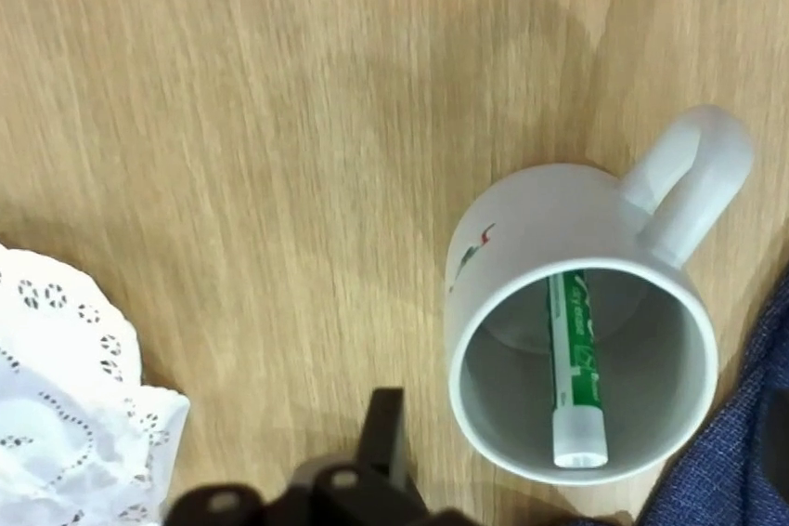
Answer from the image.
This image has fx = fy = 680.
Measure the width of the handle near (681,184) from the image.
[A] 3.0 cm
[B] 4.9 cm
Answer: [B] 4.9 cm
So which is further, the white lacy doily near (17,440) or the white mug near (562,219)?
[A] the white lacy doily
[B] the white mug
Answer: [A] the white lacy doily
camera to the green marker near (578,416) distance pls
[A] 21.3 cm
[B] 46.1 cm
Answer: [A] 21.3 cm
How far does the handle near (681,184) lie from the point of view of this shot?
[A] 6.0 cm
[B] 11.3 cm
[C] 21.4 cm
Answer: [C] 21.4 cm
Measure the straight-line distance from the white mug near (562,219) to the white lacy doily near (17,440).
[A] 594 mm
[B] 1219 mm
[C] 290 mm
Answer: [C] 290 mm
